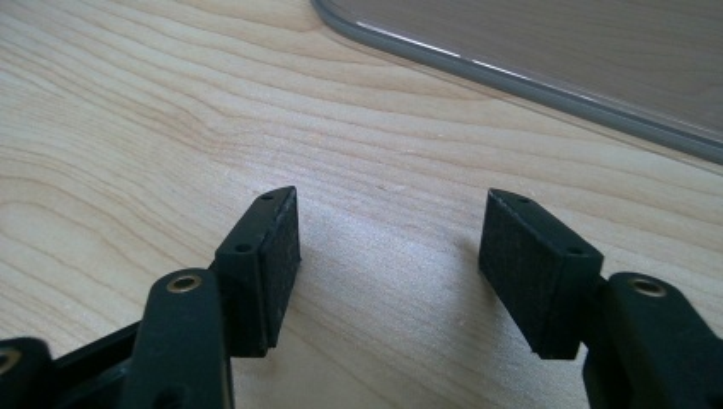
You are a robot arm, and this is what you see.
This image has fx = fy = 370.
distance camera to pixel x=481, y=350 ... 9.5 cm
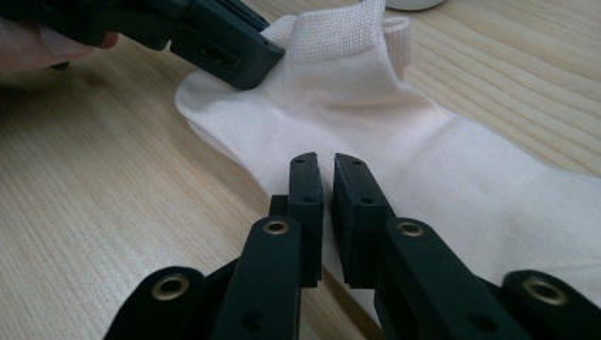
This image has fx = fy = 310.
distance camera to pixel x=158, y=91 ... 14.4 cm
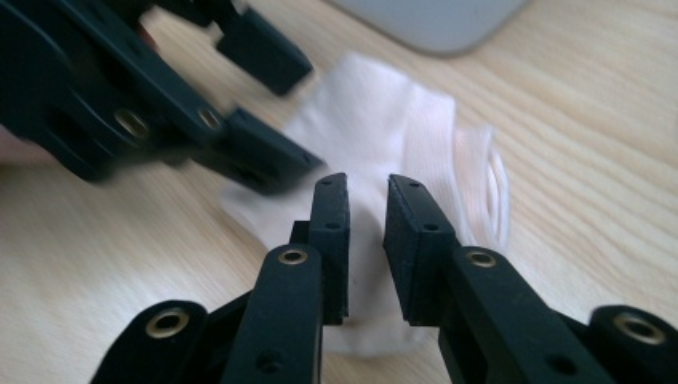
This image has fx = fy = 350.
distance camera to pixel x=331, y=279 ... 7.2 cm
